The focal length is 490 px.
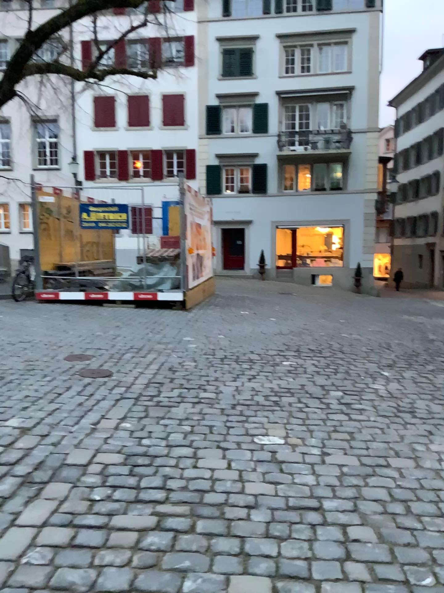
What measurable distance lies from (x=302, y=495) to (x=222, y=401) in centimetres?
156

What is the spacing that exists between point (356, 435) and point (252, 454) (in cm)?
80

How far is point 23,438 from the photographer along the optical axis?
3.17m

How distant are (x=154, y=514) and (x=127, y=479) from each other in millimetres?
386

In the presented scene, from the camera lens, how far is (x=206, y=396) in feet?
13.5

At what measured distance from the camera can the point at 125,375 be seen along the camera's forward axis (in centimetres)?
462

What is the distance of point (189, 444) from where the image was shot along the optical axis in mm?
3135

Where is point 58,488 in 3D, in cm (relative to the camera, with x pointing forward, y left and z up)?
(256, 85, -104)

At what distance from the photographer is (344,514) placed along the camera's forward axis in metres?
2.36

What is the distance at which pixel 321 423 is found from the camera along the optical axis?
355 centimetres

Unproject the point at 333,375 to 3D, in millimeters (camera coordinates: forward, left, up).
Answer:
(4801, -1099, -835)

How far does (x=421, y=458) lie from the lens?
2973mm

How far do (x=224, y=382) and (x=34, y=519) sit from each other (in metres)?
2.44

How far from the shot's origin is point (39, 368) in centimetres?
475

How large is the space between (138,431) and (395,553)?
5.97ft

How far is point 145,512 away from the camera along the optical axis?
7.73 ft

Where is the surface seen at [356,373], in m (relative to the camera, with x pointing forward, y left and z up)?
(4.87, -1.34, -0.82)
